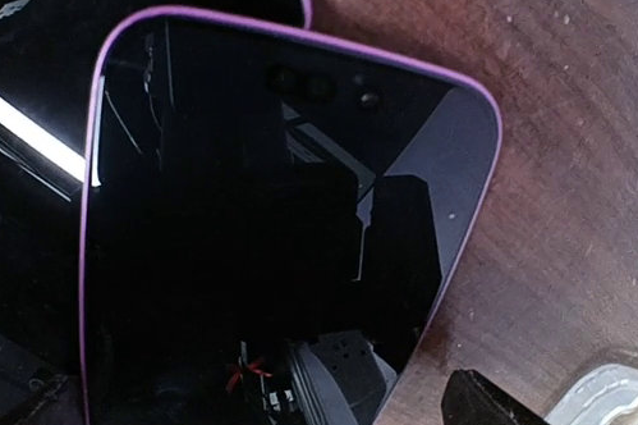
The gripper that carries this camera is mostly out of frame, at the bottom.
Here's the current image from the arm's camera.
| sideways alignment to the phone at (285, 193) (centimetres) | right by 0.3 |
| gripper line to the phone at (285, 193), vertical (wrist cam) (centimetres) | up by 5.1 |
| remaining stroke from the gripper tips to the phone at (285, 193) (centimetres) | 1.1 |
